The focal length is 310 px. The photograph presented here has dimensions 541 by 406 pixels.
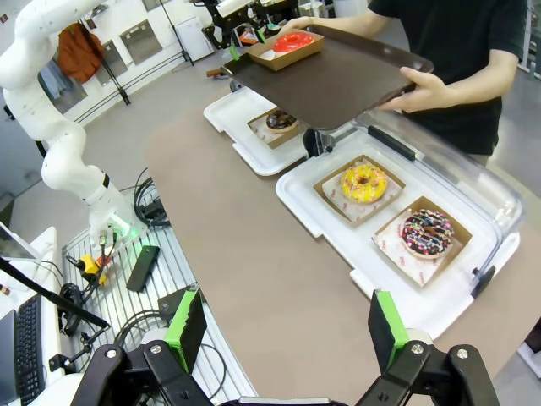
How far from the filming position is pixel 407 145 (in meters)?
0.397

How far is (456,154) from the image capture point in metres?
0.394

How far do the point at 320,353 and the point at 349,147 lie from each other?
0.461 meters

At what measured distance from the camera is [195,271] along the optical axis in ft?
2.041

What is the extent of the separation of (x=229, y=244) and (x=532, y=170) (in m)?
1.947

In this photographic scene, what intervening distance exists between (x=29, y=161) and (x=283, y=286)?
160.20 inches

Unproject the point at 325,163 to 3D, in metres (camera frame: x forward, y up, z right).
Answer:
(0.679, 0.103, 0.124)

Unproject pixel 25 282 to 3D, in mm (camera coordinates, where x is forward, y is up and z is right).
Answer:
(463, -148, -494)

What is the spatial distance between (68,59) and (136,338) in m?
3.622

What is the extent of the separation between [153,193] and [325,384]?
2.767 feet

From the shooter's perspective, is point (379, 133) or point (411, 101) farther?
point (411, 101)

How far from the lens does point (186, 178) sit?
815 mm

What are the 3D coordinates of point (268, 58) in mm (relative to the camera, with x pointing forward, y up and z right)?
(605, 323, -6)

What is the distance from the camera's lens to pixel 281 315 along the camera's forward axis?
51.4 centimetres

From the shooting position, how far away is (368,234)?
1.808 ft

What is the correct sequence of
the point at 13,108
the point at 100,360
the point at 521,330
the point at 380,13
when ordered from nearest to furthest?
the point at 100,360
the point at 521,330
the point at 13,108
the point at 380,13

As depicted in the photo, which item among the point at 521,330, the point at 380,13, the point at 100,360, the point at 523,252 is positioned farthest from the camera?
the point at 380,13

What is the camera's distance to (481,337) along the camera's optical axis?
382 mm

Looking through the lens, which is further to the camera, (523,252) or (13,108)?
(13,108)

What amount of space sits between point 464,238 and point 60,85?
4161 mm

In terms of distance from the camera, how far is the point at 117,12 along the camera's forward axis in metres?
2.875

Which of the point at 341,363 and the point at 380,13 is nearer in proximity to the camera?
the point at 341,363

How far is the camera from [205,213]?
714mm
